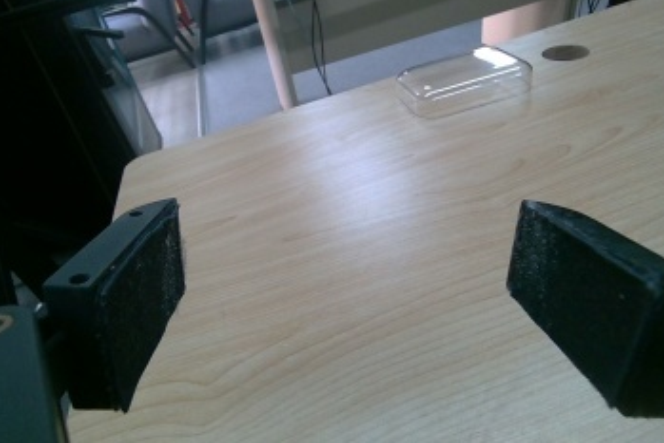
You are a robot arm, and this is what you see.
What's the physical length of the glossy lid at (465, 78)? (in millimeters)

It measures roughly 133 mm.

